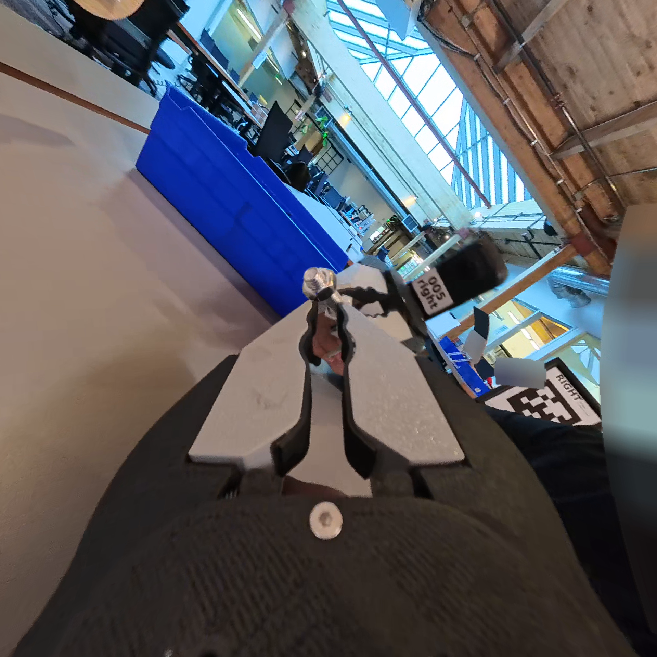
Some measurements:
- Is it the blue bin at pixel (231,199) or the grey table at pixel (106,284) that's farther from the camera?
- the blue bin
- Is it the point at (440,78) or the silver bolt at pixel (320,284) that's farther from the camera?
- the point at (440,78)
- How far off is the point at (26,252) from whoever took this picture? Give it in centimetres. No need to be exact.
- 17 cm
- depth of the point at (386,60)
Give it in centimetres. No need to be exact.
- 497 cm
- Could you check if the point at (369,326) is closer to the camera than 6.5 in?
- yep
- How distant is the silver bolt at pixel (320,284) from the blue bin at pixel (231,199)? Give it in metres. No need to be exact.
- 0.26 m
